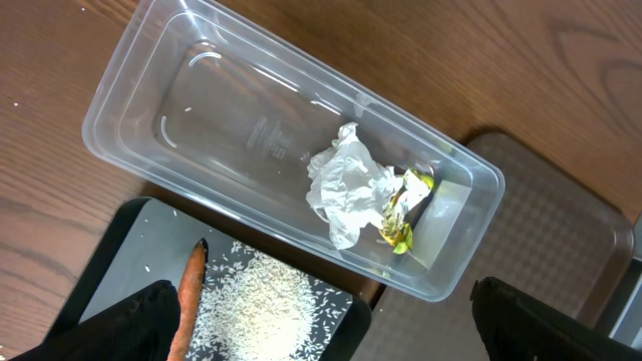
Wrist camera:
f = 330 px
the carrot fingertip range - 27.2 cm
